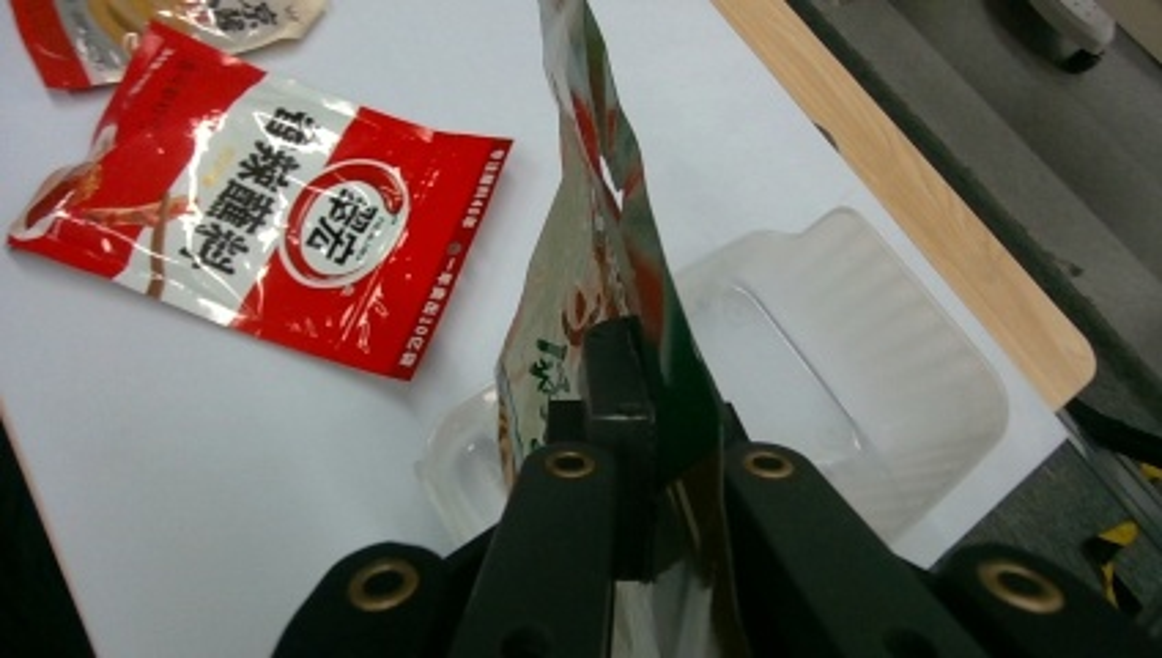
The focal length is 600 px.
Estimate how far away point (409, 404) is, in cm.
30.3
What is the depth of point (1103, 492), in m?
1.08
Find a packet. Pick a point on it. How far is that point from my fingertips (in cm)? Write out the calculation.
Where the fingertips would meet: at (627, 363), depth: about 11.2 cm
Packet: at (272, 206), depth: about 32.5 cm
Forward = object depth - fingertip depth = 32.5 - 11.2 = 21.3 cm
Right of the fingertips: about -17.7 cm
Down from the fingertips: about -7.3 cm
Straight-line distance = sqrt(forward^2 + right^2 + down^2) = sqrt(21.3^2 + (-17.7)^2 + (-7.3)^2) = 28.6 cm
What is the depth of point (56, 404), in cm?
27.5
